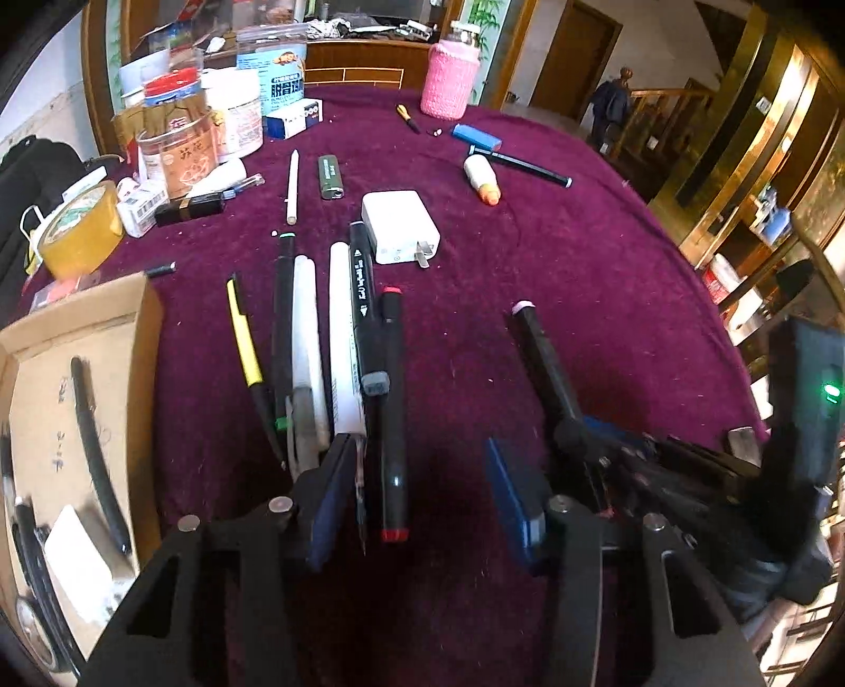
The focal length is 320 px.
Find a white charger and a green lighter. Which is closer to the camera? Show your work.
White charger: pixel (399, 226), depth ≈ 21.7 cm
Green lighter: pixel (330, 176), depth ≈ 26.2 cm
Comparison: 21.7 < 26.2
Closer to the camera: white charger
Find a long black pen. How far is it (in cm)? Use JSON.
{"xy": [520, 165], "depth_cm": 35.9}
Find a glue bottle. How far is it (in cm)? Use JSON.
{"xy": [480, 176], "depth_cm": 29.7}
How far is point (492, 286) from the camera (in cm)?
23.6
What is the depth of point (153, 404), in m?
0.14
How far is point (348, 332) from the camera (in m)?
0.17
